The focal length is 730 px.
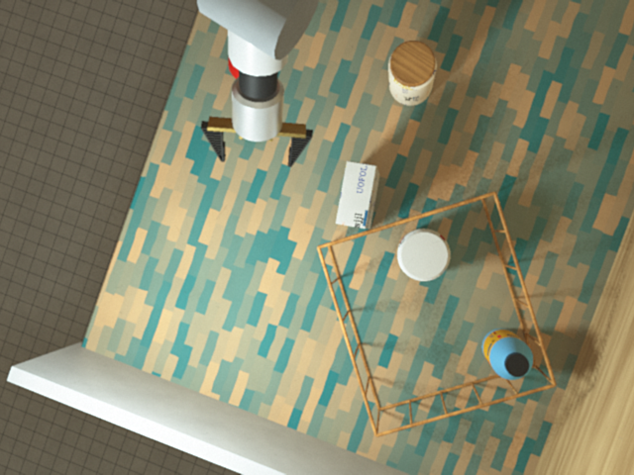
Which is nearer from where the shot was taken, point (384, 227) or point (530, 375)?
point (384, 227)

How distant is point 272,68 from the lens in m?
0.737

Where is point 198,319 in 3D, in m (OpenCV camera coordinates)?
(-0.183, 0.126, 1.130)

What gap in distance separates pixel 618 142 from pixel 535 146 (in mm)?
120

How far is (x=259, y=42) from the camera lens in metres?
0.682

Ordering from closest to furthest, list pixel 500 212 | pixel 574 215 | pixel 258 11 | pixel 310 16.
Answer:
pixel 258 11 < pixel 310 16 < pixel 500 212 < pixel 574 215

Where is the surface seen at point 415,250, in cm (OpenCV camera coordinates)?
(13.0, 1.8, 95.6)

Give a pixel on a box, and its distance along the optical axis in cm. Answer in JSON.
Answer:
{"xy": [358, 195], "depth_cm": 93.7}

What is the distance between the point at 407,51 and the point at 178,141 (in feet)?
1.283

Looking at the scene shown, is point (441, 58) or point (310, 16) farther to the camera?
point (441, 58)

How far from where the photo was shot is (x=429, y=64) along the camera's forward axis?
3.092ft

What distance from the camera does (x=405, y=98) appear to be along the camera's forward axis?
40.64 inches

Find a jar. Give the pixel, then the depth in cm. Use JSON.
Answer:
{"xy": [423, 254], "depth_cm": 95.5}

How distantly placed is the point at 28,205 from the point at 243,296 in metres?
1.253

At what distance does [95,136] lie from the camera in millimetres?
2104

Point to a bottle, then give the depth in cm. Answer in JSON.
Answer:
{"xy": [507, 353], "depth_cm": 95.1}

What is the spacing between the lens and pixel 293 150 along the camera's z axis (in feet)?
2.869

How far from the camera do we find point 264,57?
721 mm

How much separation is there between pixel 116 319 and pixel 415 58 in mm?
604

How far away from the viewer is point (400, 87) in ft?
3.179
